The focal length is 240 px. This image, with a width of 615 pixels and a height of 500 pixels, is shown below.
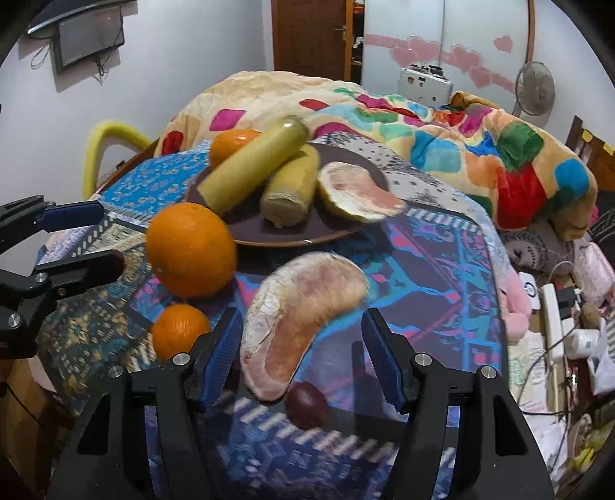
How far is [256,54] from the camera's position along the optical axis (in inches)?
71.25

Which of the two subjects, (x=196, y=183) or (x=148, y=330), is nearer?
(x=148, y=330)

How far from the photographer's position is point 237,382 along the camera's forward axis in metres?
0.112

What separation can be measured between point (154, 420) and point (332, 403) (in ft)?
0.331

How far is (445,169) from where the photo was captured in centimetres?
38.9

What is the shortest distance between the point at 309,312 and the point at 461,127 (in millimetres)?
859

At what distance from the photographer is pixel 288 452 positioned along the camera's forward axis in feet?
0.287

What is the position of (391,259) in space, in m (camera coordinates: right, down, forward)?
(0.070, 0.003, 0.172)

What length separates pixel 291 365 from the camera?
0.116m

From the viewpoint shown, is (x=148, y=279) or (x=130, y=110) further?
(x=130, y=110)

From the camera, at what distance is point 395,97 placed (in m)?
0.787

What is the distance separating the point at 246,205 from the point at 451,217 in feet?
0.651

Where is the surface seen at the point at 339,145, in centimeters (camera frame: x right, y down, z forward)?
(6.4, -18.1, 35.9)

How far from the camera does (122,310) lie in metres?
0.141

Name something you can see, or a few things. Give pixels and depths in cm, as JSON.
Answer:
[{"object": "dark plate", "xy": [338, 231], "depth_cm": 16.2}]

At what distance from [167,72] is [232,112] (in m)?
1.155

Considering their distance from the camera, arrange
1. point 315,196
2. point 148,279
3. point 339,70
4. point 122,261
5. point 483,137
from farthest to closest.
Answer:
point 339,70
point 483,137
point 315,196
point 148,279
point 122,261

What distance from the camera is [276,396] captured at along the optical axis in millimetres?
106
